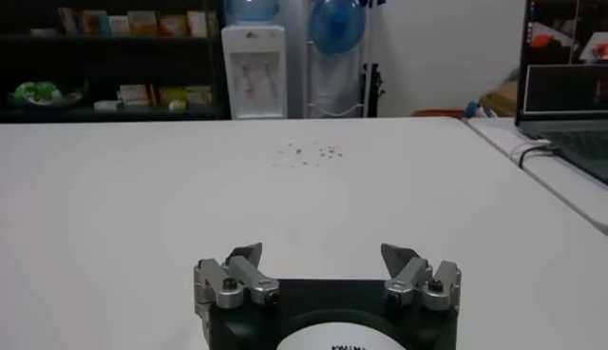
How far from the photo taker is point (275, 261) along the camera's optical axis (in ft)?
1.012

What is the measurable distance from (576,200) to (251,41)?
1.392 meters

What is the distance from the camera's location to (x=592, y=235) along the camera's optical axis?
33.7 cm

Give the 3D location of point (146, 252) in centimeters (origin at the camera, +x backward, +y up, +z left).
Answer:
(-31.9, -7.8, 16.6)

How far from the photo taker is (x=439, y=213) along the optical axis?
373 mm

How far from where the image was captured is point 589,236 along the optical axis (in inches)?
13.20

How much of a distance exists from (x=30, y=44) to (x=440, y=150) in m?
2.275

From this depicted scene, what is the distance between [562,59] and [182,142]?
2.306 ft

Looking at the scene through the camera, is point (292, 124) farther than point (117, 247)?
Yes

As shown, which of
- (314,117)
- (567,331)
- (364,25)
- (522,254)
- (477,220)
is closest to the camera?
(567,331)

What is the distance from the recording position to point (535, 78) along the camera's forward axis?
564mm

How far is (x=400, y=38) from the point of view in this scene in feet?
6.056

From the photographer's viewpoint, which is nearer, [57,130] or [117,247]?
[117,247]

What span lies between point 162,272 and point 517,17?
2290 mm

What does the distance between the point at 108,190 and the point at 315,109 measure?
1.588 metres

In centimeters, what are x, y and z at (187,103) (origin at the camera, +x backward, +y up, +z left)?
(-179.1, 42.2, 69.3)

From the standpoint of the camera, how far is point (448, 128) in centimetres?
60.1

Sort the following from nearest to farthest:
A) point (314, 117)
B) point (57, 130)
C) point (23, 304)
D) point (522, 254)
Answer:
point (23, 304) → point (522, 254) → point (57, 130) → point (314, 117)

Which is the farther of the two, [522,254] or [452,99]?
[452,99]

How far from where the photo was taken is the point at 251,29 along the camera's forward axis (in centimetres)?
143.9

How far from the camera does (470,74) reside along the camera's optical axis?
1966mm

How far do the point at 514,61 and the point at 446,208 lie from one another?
6.782 feet

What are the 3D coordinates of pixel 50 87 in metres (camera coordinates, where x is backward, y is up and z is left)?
(-1.636, 0.468, 1.363)
